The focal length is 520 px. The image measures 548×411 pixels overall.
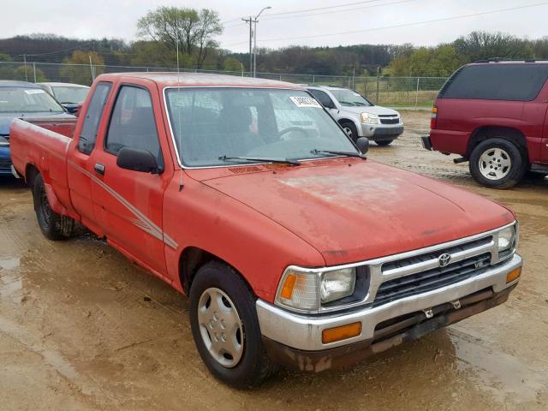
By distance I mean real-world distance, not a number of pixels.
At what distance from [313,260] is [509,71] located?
7.63 m

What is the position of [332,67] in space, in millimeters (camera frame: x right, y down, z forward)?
(5218, -12301, 46000)

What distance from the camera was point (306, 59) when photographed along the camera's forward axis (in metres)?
46.6

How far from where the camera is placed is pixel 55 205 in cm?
520

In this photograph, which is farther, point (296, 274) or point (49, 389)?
point (49, 389)

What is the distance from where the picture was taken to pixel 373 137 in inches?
557

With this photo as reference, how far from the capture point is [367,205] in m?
2.92

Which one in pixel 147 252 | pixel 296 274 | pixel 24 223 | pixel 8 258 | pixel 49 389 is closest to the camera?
pixel 296 274

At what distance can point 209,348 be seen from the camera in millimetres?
3141

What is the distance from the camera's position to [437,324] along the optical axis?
2.87 metres

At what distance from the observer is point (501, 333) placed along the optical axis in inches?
150

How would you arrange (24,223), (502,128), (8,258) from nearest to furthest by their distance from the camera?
1. (8,258)
2. (24,223)
3. (502,128)

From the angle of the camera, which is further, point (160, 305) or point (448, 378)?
point (160, 305)

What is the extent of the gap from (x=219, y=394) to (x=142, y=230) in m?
1.27

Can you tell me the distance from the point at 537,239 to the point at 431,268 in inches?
157

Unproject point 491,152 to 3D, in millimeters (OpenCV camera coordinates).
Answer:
(3670, -890, 8742)

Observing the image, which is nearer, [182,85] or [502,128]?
[182,85]

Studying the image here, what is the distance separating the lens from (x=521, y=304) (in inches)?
168

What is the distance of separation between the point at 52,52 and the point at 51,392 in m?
35.1

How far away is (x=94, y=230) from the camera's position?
4.61 m

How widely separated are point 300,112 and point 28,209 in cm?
465

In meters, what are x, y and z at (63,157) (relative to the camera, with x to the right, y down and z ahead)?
(-1.95, -0.44, 4.80)

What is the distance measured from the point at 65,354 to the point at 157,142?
5.02ft
